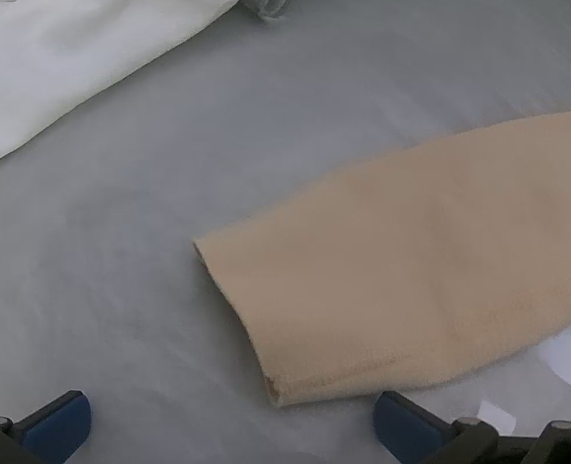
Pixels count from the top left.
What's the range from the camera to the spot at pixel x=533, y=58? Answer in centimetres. Depth: 24.1 cm.
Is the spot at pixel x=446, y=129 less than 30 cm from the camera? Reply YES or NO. YES.
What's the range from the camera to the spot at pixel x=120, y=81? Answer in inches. Close to 7.5 in.
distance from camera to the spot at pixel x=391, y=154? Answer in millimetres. I'd estimate 191 mm.
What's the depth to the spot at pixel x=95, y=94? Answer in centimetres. About 18.6 cm from the camera.
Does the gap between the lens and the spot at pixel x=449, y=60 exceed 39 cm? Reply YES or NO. NO.
